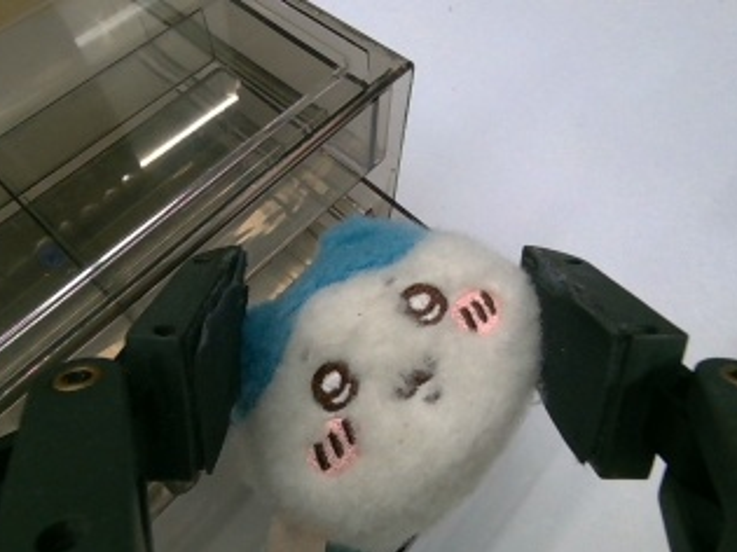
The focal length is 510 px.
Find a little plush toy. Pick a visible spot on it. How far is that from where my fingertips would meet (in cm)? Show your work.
Where the fingertips would meet: at (392, 314), depth ≈ 11.4 cm
Little plush toy: at (391, 354), depth ≈ 7.5 cm
Ahead = object depth - fingertip depth = 7.5 - 11.4 = -3.9 cm
Right of the fingertips ≈ -0.3 cm
Down from the fingertips ≈ 0.3 cm
Distance = √(ahead² + right² + down²) = √((-3.9)² + (-0.3)² + 0.3²) = 3.9 cm
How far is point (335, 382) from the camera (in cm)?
7.5
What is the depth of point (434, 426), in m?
0.072
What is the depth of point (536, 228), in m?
0.217
